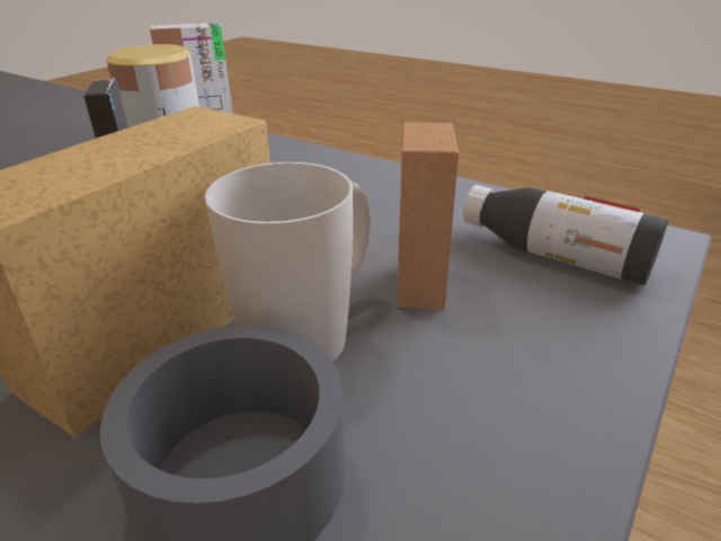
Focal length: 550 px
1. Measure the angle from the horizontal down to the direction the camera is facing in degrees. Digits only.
33
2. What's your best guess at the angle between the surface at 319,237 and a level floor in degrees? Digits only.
89
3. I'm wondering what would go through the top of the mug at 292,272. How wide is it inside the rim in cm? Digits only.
7.0
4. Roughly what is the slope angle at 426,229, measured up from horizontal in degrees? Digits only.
90
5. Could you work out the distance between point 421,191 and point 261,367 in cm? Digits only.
13.0
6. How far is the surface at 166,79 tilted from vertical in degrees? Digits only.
0
